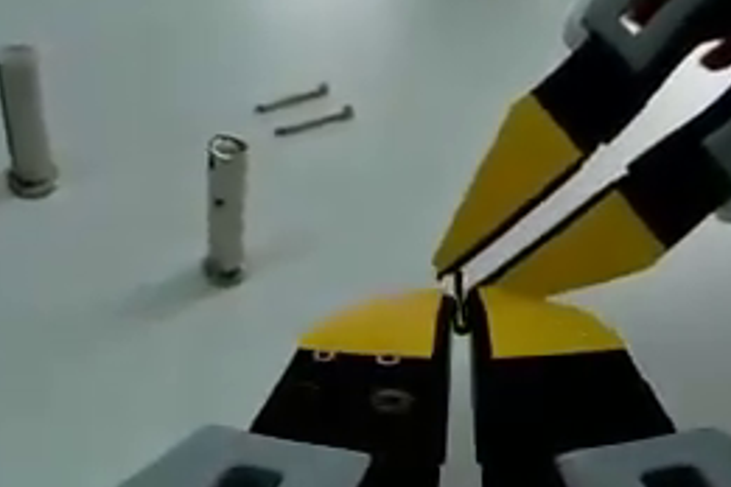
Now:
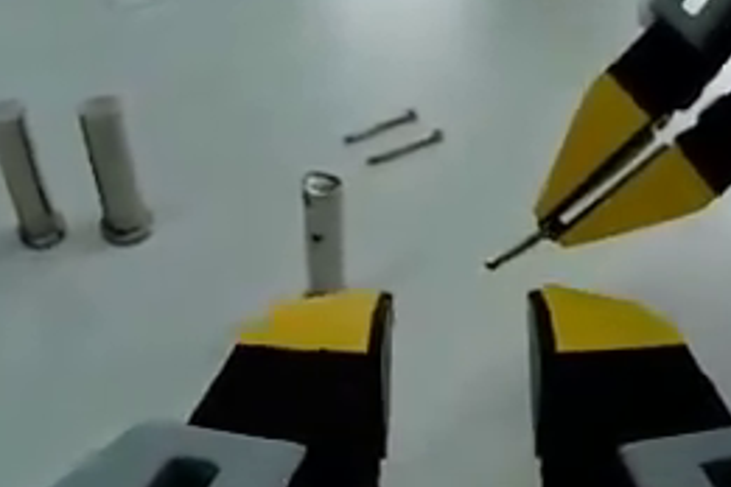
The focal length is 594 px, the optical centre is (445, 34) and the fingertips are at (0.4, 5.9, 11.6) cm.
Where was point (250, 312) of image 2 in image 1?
[154, 276]
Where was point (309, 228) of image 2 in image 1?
[212, 191]
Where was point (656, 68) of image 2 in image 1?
[587, 90]
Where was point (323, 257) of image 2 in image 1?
[223, 222]
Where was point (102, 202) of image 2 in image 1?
[10, 153]
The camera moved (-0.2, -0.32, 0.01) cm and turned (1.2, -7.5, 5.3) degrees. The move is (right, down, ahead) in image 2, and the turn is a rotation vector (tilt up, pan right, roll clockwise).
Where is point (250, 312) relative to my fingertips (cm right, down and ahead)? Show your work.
In image 1: (154, 276)
Lens distortion: too large to triangulate
Depth: about 20.4 cm
Right of the camera: about -7.6 cm
Down from the camera: about 10.8 cm
From the fingertips = (right, down, depth) - fingertips = (-7.6, 10.8, 20.4) - (0.4, 5.9, 11.6) = (-8.0, 4.9, 8.8) cm
If I closed now, would that point be between the fingertips? no
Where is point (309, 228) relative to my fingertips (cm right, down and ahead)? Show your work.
In image 1: (212, 191)
Lens distortion: too large to triangulate
Depth: about 19.4 cm
Right of the camera: about -4.7 cm
Down from the camera: about 6.7 cm
From the fingertips = (right, down, depth) - fingertips = (-4.7, 6.7, 19.4) - (0.4, 5.9, 11.6) = (-5.1, 0.8, 7.8) cm
If I closed now, would that point be between the fingertips? no
